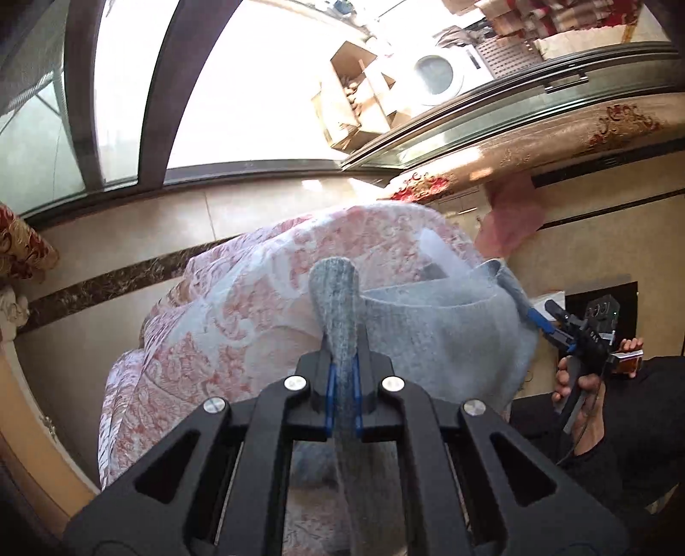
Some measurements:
**Question:** Looking at this photo, would you say point [153, 191] is nearer to the camera than point [431, 167]?
A. Yes B. No
**Answer:** A. Yes

**Question:** Determine whether point [464, 128] is positioned at a distance of less than 200 cm from the camera.
A. Yes B. No
**Answer:** A. Yes

**Question:** depth of point [483, 93]
A. 125 cm B. 40 cm C. 70 cm
**Answer:** C. 70 cm

**Question:** what's the real distance point [162, 177] to point [483, 93]
A. 224 cm B. 54 cm C. 110 cm D. 26 cm
**Answer:** C. 110 cm

**Question:** Distance from camera to point [361, 131]: does it exceed 200 cm?
A. Yes B. No
**Answer:** B. No

**Question:** Point [162, 177] or point [260, 417], farther from camera?
A. point [260, 417] B. point [162, 177]
**Answer:** B. point [162, 177]

